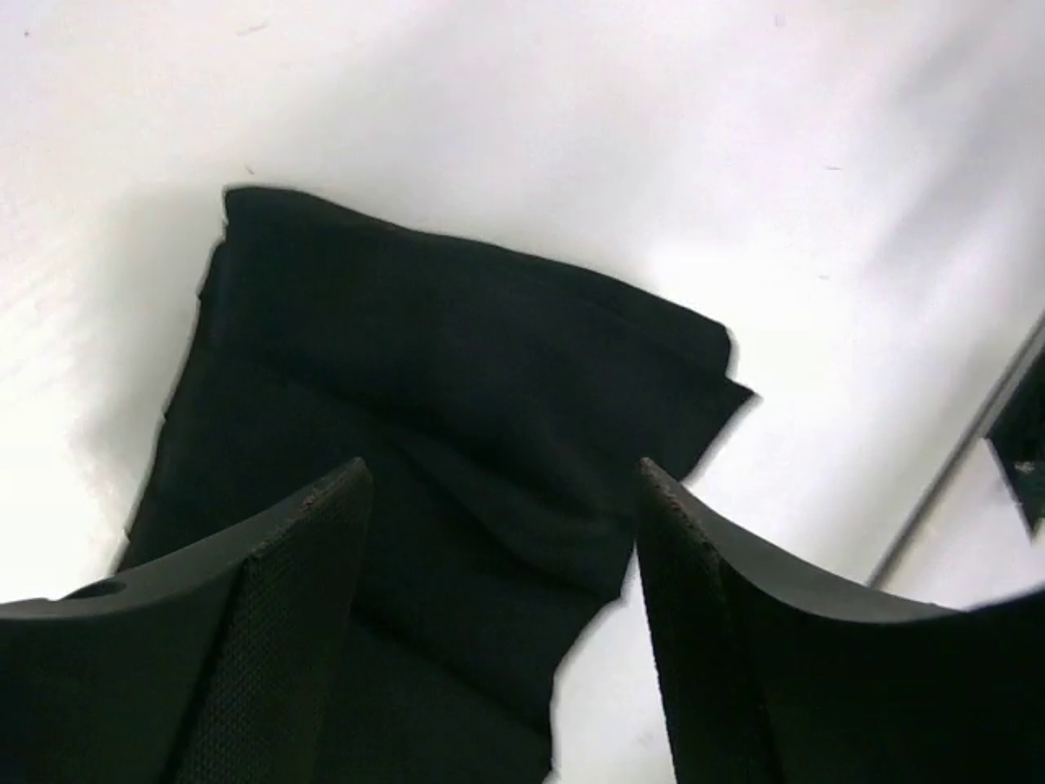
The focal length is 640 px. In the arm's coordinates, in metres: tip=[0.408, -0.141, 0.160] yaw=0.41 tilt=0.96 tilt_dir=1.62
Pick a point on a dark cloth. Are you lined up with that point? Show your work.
Dark cloth: at (502, 384)
Where the gripper would land, going straight down: (371, 435)
Error right in the image ~ 0.052 m
Error up in the image ~ 0.021 m
Image right, in the arm's axes = (cos(yaw), sin(yaw)) = (cos(0.41), sin(0.41)) = (0.917, 0.399)
Image up, in the arm's axes = (-sin(yaw), cos(yaw)) = (-0.399, 0.917)
Move = error right * image right + error up * image up = 0.052 * (0.917, 0.399) + 0.021 * (-0.399, 0.917) = (0.039, 0.040) m
New position = tip + move = (0.408, -0.141) + (0.039, 0.040) = (0.447, -0.101) m
Distance to move = sqrt(0.039**2 + 0.040**2) = 0.056 m
Lined up (within 0.02 m)? 0.056 >= 0.02, so no
